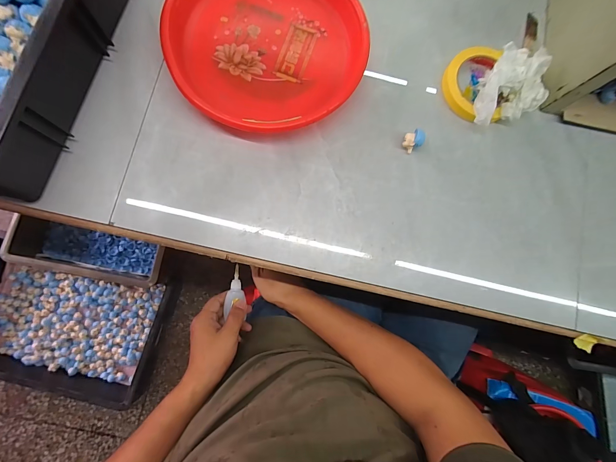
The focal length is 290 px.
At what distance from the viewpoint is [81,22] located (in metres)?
0.319

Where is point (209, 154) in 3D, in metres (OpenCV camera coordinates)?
(-0.125, -0.097, 0.373)

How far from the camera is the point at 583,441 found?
592 mm

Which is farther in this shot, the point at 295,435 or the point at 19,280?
the point at 19,280

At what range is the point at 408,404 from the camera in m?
0.360

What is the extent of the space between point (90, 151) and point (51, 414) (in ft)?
3.470

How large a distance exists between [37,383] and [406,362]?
1134 mm

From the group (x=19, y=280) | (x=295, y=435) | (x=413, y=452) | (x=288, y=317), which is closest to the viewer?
(x=295, y=435)

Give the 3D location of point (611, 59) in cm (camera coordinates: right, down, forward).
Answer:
(33.6, -19.0, 32.5)

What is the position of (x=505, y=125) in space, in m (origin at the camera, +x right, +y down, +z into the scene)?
(0.271, -0.145, 0.403)

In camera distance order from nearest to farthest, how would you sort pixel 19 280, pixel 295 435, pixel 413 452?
pixel 295 435 → pixel 413 452 → pixel 19 280

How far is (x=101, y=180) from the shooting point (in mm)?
355

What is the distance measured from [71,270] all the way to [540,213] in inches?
41.45

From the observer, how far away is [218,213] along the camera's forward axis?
1.188 ft

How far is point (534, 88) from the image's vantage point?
37.8cm

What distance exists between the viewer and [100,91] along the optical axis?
36.9 centimetres

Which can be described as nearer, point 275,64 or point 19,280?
point 275,64

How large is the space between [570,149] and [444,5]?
0.901 ft

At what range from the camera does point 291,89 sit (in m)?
0.391

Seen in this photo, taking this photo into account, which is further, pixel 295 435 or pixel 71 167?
pixel 71 167

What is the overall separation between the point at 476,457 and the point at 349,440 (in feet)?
0.404

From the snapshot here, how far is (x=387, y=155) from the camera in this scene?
0.393m

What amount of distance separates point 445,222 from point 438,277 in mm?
74
